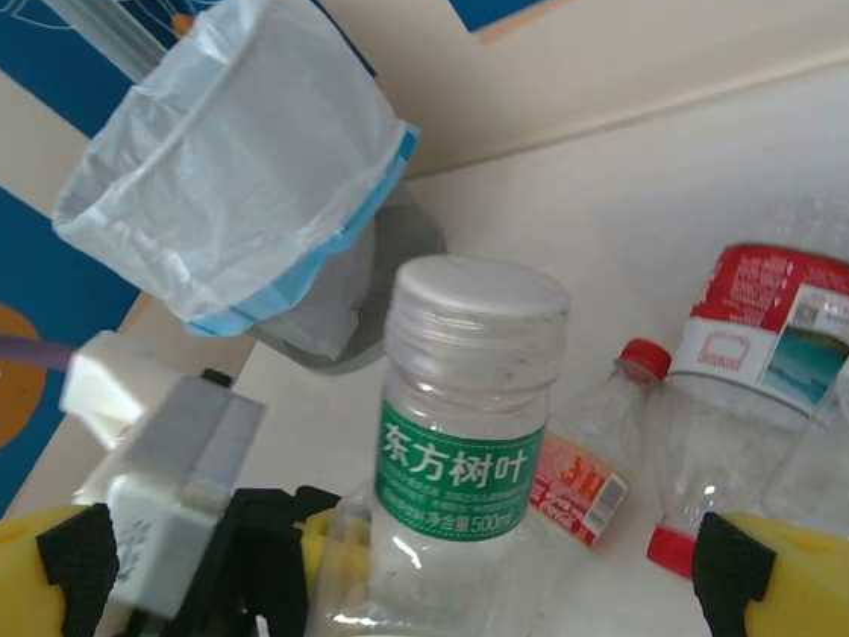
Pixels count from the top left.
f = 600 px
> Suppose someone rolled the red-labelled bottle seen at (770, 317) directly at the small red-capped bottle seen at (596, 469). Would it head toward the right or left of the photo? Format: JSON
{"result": "left"}
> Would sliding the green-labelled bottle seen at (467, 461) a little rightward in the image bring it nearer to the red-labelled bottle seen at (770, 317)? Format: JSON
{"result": "yes"}
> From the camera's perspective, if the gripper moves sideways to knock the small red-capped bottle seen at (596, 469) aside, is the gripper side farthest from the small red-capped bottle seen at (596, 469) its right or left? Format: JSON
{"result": "left"}
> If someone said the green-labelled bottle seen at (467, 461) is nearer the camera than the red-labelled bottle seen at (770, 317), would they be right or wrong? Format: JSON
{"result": "right"}
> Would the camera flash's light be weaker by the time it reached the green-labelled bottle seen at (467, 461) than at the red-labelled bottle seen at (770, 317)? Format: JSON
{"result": "no"}
